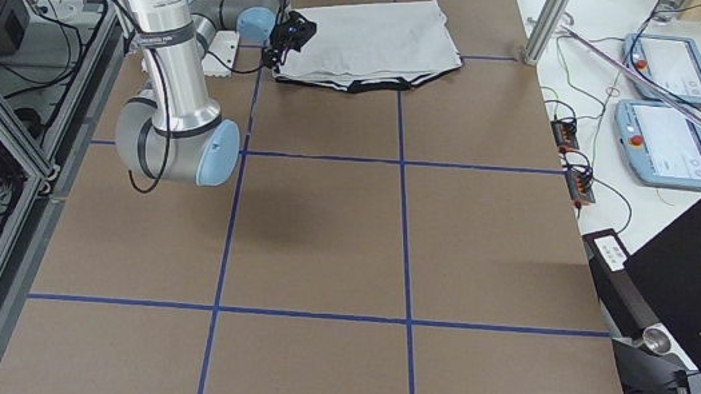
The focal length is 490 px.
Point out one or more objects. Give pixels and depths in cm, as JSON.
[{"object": "black laptop", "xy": [688, 271], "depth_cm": 86.7}, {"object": "orange electronics board", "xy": [565, 136], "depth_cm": 138.1}, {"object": "green handled reacher grabber", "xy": [624, 70], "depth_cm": 153.9}]
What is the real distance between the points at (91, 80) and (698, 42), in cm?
255.6
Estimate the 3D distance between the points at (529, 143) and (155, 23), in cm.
98.1
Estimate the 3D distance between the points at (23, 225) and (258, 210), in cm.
133.0
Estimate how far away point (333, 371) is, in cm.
95.3
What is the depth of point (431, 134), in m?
1.298
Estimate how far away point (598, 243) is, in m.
1.148
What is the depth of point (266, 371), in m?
0.954
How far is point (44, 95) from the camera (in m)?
2.351
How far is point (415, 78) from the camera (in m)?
1.404
